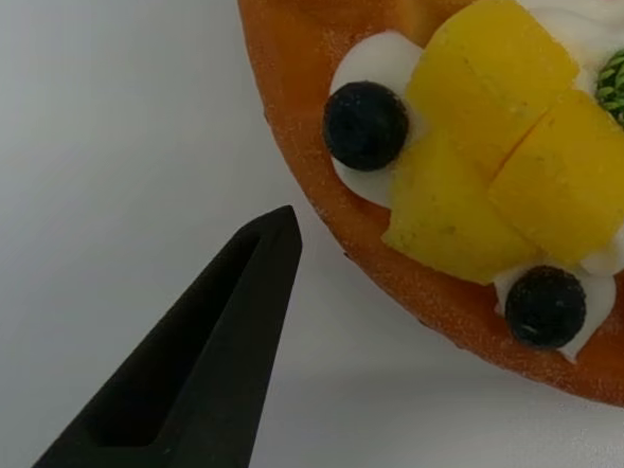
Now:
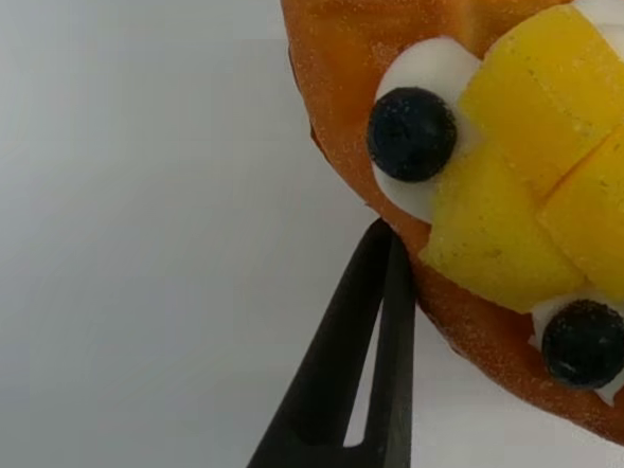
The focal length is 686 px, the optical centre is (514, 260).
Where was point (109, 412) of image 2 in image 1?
[40, 398]
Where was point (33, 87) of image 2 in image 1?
out of view
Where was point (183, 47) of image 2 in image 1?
[116, 2]
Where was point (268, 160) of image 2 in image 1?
[209, 127]
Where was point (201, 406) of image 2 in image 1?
hidden
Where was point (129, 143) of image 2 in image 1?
[58, 107]
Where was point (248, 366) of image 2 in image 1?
hidden
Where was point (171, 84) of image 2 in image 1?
[102, 42]
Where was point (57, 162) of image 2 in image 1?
out of view
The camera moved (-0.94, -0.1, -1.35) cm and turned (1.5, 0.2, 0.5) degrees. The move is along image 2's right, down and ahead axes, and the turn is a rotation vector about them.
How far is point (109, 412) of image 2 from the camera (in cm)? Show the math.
In image 1: (40, 398)
Lens distortion: too large to triangulate
Depth ≈ 17.2 cm
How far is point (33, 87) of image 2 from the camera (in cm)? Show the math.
In image 1: out of view, so can't triangulate
Depth ≈ 16.9 cm
